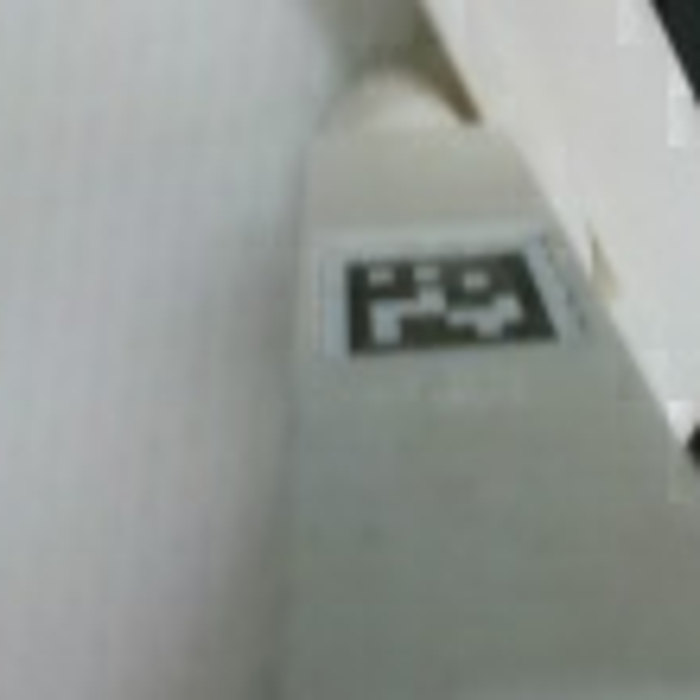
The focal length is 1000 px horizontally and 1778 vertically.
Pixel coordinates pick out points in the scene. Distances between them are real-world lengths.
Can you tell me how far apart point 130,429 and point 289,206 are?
38 millimetres

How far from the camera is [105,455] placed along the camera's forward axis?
192mm

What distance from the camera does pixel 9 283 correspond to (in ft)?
0.609

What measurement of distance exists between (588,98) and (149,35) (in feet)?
0.255

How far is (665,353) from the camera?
169mm

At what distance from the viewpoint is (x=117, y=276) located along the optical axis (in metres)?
0.187

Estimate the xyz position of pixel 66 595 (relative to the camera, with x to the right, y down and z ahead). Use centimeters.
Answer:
(-5.3, 2.6, 19.5)

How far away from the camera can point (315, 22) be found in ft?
0.599

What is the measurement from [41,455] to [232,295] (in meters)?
0.038

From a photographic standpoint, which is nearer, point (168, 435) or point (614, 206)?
point (614, 206)

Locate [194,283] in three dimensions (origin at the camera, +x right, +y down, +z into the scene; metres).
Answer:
(-0.029, -0.007, 0.188)

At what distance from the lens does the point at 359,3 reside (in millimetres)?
183

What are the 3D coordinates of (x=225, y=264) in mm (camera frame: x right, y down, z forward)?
(-23, -9, 188)

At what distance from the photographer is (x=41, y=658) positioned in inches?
7.73

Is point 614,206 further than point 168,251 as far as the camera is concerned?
No

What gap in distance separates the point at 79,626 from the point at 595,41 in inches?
4.46

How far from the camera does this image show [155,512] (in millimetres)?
194

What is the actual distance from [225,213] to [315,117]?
1.9cm

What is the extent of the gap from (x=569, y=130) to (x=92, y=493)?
96 mm

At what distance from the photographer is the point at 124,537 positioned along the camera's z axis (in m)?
0.194
